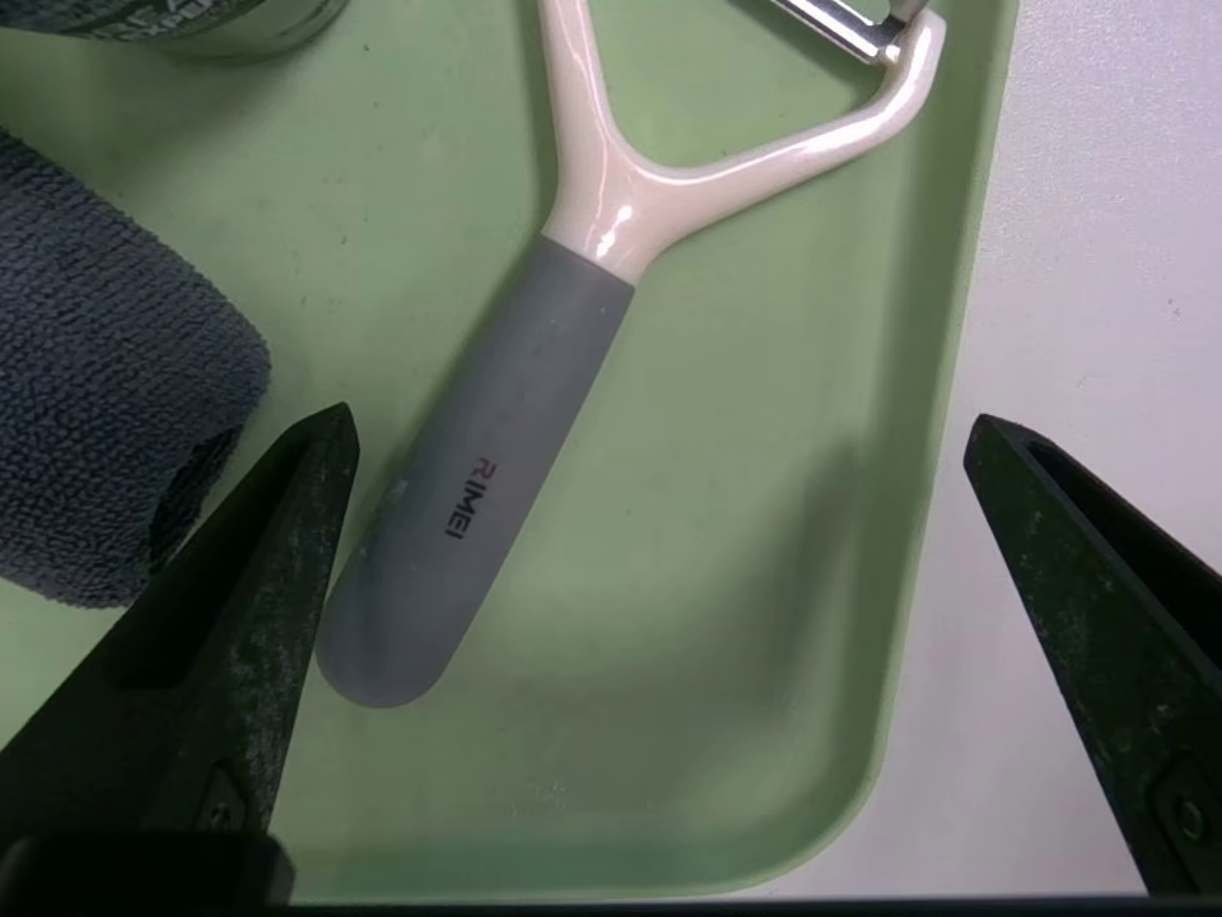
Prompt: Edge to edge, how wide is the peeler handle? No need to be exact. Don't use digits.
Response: Two centimetres

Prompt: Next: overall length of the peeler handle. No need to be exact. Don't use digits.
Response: Eight centimetres

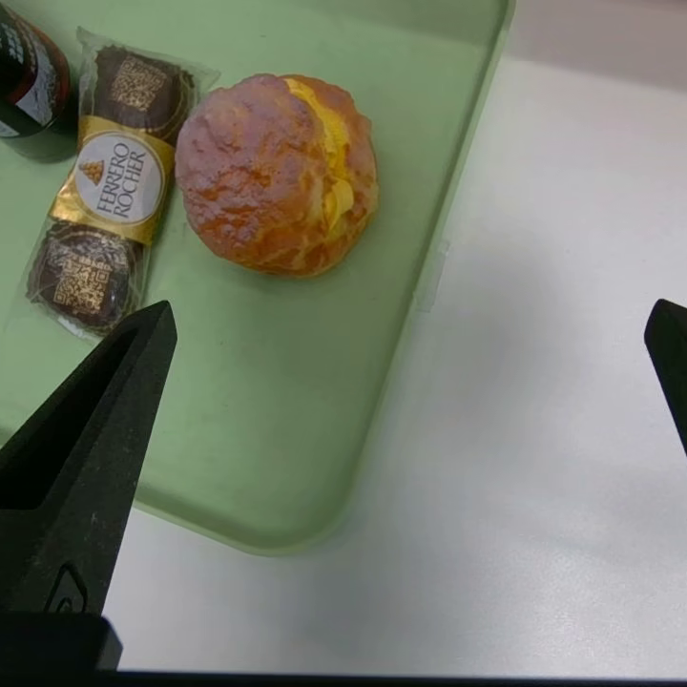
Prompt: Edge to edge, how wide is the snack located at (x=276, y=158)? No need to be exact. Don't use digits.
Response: Seven centimetres

